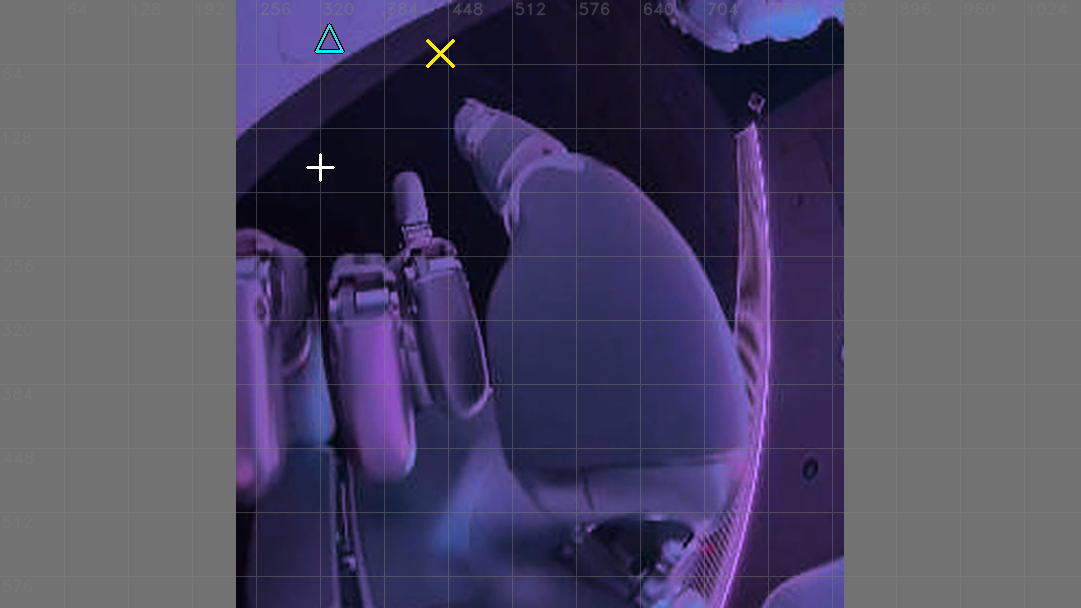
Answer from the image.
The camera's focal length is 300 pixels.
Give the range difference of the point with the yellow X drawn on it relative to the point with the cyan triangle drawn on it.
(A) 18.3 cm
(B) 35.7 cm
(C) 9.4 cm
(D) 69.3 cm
(A) 18.3 cm
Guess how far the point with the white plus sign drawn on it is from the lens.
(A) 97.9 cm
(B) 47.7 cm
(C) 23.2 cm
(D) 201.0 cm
(C) 23.2 cm
